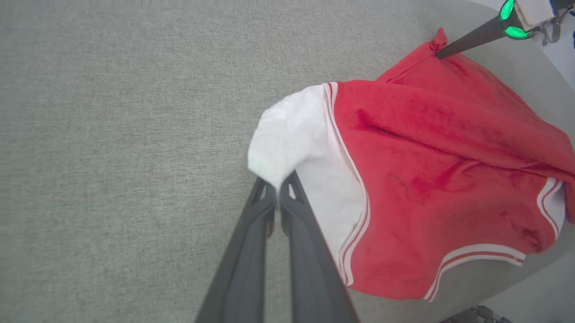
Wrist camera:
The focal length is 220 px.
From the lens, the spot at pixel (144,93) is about 178 millimetres away.
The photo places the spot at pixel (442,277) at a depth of 198 millimetres.
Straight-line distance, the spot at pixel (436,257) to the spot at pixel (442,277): 37 millimetres.
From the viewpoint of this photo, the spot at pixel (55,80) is 167 millimetres away.
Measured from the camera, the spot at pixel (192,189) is 160 millimetres away.
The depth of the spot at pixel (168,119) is 174 millimetres.
